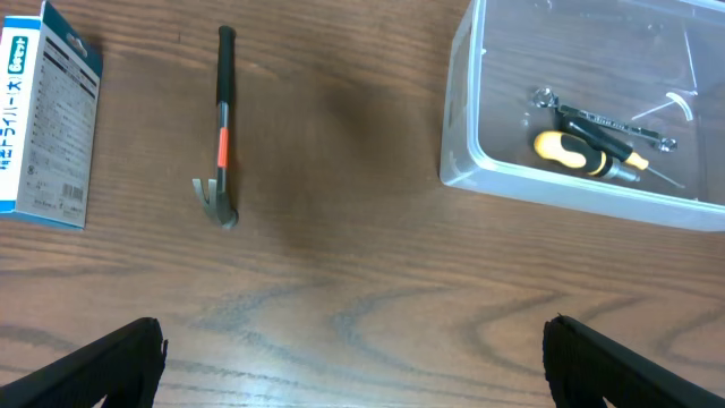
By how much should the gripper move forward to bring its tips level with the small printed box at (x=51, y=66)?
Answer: Around 19.8 cm forward.
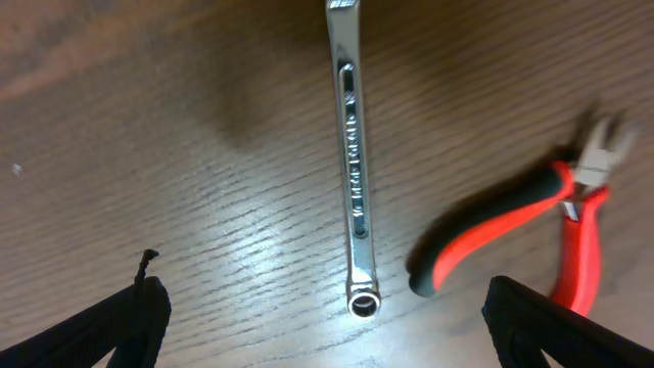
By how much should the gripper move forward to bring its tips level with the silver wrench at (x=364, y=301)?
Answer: Around 4.9 cm forward.
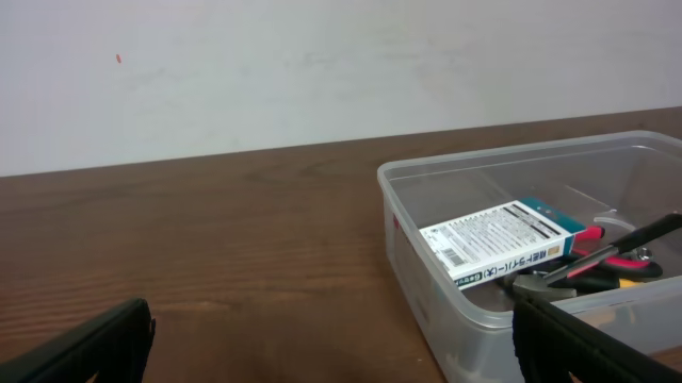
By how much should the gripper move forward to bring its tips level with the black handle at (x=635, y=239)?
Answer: Around 18.4 cm forward.
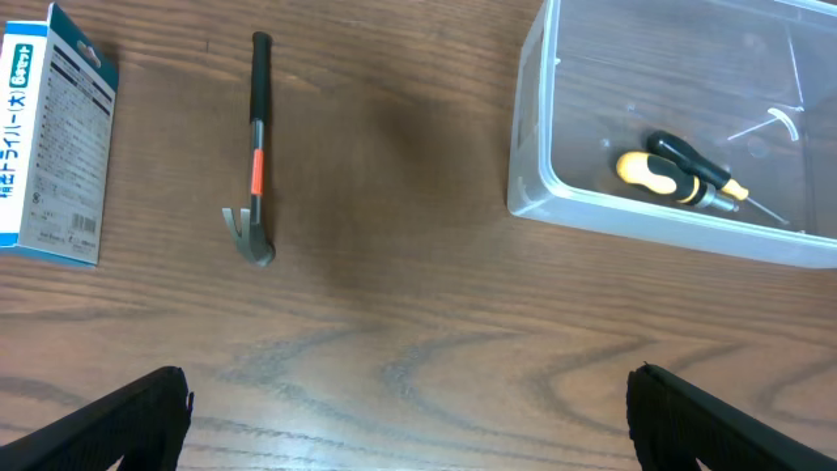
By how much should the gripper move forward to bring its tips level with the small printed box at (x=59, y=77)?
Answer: Around 19.7 cm forward.
